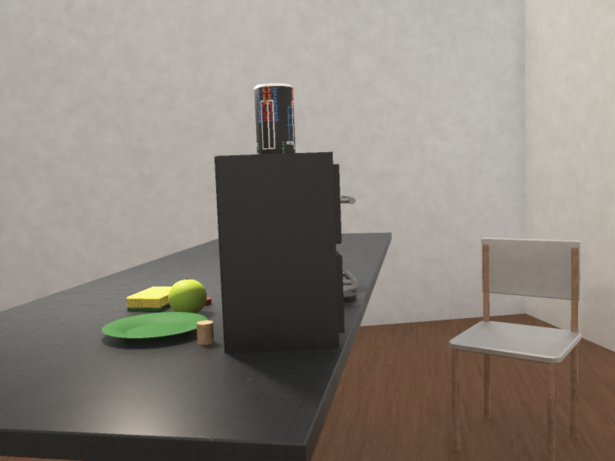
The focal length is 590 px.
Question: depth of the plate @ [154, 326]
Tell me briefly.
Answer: 100.2 centimetres or so.

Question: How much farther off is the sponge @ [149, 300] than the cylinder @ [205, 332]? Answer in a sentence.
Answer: Depth difference is 24.1 centimetres.

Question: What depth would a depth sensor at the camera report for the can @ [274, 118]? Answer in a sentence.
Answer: I'd say 97.1 centimetres.

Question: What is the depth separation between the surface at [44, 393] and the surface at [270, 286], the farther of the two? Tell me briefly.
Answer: 12.5 centimetres.

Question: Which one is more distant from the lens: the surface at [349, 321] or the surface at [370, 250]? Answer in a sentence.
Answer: The surface at [370, 250] is further.

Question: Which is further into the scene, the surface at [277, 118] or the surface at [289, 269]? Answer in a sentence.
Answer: The surface at [277, 118] is deeper.

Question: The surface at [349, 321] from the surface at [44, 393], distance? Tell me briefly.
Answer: ~48.6 centimetres

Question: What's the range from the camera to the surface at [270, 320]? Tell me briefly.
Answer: Somewhere near 84.0 centimetres.

